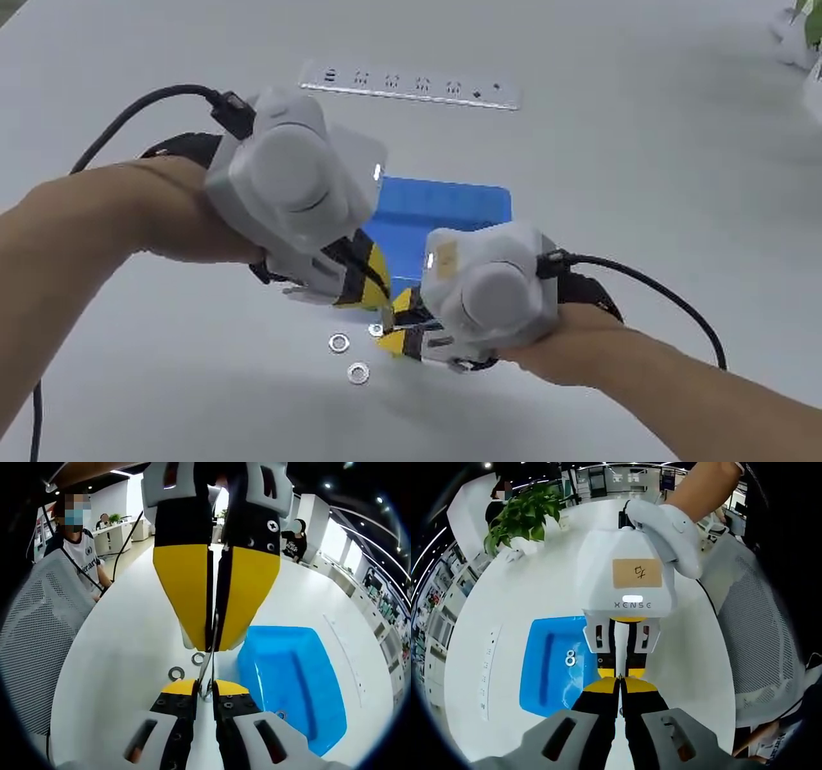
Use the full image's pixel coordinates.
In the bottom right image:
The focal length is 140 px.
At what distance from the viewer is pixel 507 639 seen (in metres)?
0.260

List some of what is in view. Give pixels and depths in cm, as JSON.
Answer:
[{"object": "container", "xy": [543, 673], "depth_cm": 21.3}]

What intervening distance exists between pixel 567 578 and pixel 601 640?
0.279 meters

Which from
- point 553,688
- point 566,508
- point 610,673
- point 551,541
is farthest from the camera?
point 566,508

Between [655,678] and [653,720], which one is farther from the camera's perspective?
[655,678]

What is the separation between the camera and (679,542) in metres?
0.064

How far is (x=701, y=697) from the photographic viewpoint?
17.4cm

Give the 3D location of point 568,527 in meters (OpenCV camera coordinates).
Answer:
(-0.274, -0.483, 0.584)

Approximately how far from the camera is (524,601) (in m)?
0.326

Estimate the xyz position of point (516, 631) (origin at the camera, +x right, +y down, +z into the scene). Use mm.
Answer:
(-262, 37, 273)

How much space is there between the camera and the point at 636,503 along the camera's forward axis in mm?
62

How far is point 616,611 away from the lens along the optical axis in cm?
7.2

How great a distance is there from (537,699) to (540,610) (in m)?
0.214

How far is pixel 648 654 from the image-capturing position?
22.9cm

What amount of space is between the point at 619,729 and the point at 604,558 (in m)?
0.231

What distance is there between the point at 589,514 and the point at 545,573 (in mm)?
695

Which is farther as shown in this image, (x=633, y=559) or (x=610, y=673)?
(x=610, y=673)

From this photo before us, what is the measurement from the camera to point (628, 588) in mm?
69
